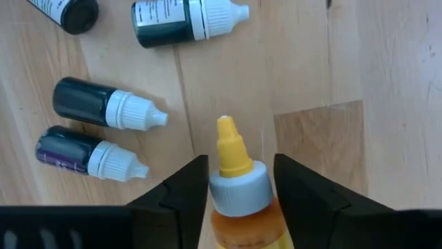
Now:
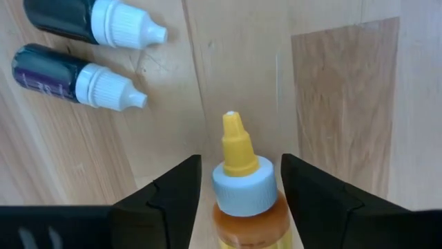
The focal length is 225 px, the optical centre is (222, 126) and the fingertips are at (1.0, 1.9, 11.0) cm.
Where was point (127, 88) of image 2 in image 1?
[133, 162]
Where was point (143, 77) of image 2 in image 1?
[146, 153]
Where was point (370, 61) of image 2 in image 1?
[342, 135]
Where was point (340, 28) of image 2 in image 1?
[314, 109]
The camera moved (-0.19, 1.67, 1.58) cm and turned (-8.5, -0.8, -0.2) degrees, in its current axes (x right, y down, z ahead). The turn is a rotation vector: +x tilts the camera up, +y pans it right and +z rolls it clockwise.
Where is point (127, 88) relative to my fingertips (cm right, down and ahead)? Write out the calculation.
In image 1: (133, 162)
Lens distortion: small
With the camera's turn undone = (133, 162) rotated by (8.5, 0.8, 0.2) degrees = (138, 128)
Disparity in y = 128 - 88 = 40 px
Pixels from centre = 128 - 126 = 2 px
Depth = (focal length * move down - pixels from centre * move ahead) / disparity = (225 * 1.67 - 2 * 1.58) / 40 = (375.75 - 3.16) / 40 = 372.59 / 40 = 9.3 cm
Right of the camera = (x - centre x) * depth / focal length = (127 - 222) * 9.3 / 225 = -3.9 cm
Down from the camera = (y - centre y) * depth / focal length = (88 - 126) * 9.3 / 225 = -1.6 cm
Offset = (right, down, depth) - fingertips = (-3.9, -1.6, 9.3) - (1.0, 1.9, 11.0) = (-4.9, -3.5, -1.7) cm
Between the fingers? no
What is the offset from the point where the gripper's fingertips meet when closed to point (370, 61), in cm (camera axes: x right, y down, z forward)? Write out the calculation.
In image 1: (342, 135)
Lens distortion: small
With the camera's turn undone = (342, 135) rotated by (8.5, 0.8, 0.2) degrees = (347, 102)
Disparity in y = 102 - 61 = 41 px
Pixels from centre = 102 - 126 = -24 px
Depth = (focal length * move down - pixels from centre * move ahead) / disparity = (225 * 1.67 - (-24) * 1.58) / 41 = (375.75 - (-37.92)) / 41 = 413.67 / 41 = 10.1 cm
Right of the camera ~ 6.8 cm
Down from the camera ~ -2.9 cm
Offset = (right, down, depth) - fingertips = (6.8, -2.9, 10.1) - (1.0, 1.9, 11.0) = (5.8, -4.8, -0.9) cm
Between the fingers? no
